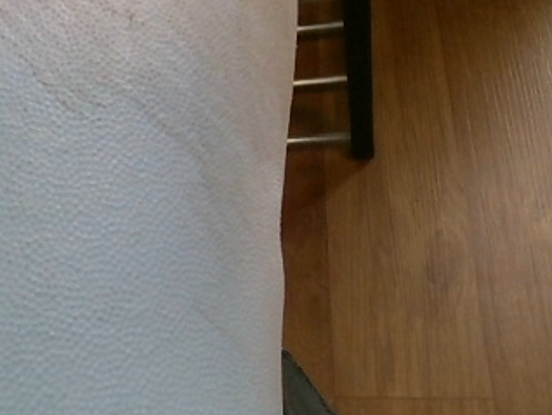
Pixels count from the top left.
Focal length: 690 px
* **camera range to the surface at (396, 337):** 52 cm
* **the surface at (273, 155) camera distance:** 8 cm
* **d(the surface at (11, 94), the surface at (476, 205)):** 53 cm
* **camera range to the surface at (474, 377):** 51 cm
* **the surface at (14, 39)/the surface at (476, 205) farther from lens:** the surface at (476, 205)
* **extra camera distance the surface at (370, 405) compared to the surface at (11, 94):** 44 cm
* **the surface at (14, 39) / the surface at (396, 337) distance:** 48 cm
